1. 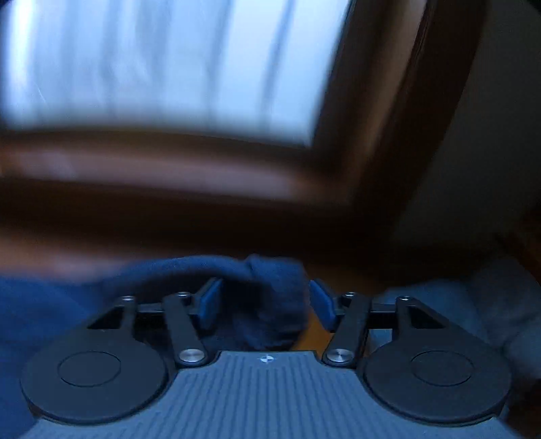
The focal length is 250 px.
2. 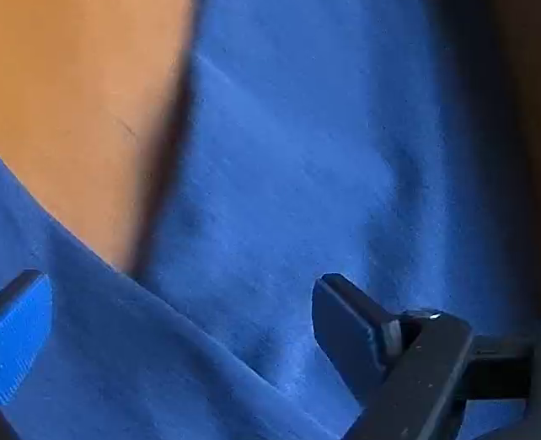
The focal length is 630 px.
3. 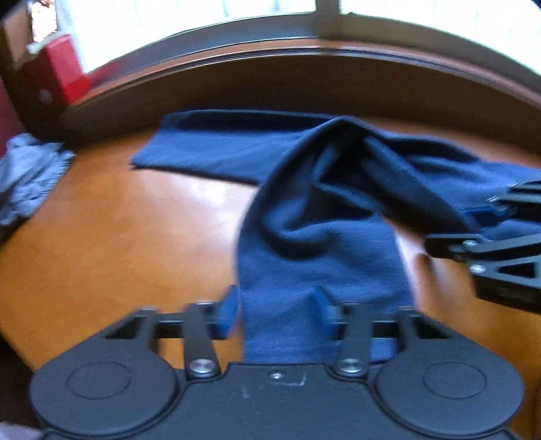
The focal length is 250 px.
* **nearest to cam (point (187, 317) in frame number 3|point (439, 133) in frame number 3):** point (187, 317) in frame number 3
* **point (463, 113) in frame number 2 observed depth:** 25.5cm
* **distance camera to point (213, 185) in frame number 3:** 26.1cm
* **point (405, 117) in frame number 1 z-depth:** 26.1cm
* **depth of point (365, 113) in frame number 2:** 23.8cm
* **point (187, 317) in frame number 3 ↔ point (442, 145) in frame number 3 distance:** 28.2cm
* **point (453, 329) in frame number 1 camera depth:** 6.1cm
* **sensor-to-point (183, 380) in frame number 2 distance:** 17.1cm
